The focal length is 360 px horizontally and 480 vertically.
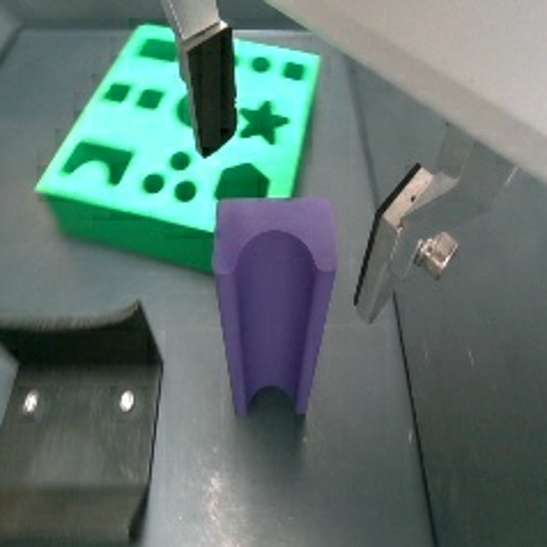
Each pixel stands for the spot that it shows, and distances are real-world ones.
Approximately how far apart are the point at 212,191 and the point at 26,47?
40.6cm

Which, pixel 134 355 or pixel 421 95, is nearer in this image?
pixel 421 95

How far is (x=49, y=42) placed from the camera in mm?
520

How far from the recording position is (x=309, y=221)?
0.18 m

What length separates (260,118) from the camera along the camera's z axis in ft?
1.27

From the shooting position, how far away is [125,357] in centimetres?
28.5

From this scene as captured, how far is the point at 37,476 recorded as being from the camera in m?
0.26

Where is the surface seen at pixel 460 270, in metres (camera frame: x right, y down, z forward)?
(0.151, -0.002, 0.290)

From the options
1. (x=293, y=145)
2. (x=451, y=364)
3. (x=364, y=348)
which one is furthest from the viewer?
(x=293, y=145)

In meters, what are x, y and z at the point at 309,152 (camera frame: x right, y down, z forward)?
(0.042, -0.107, 0.426)

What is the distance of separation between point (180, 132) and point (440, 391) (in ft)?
0.97

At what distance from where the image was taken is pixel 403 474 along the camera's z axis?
0.27 m

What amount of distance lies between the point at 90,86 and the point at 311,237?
43.7cm

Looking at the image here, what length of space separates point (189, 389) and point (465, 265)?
0.776ft

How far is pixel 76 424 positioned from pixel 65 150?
19.9 cm

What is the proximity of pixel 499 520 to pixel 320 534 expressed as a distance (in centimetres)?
11.4

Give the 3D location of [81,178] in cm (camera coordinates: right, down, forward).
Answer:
(-17.9, -6.7, 33.0)

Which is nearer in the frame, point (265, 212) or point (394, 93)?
point (265, 212)

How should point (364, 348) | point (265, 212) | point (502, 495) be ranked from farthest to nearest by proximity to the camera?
point (364, 348), point (502, 495), point (265, 212)

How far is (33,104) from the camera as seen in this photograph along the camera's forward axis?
0.46 meters

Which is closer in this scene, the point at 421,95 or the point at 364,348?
the point at 421,95

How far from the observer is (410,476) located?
0.884ft

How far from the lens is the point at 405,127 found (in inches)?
15.11
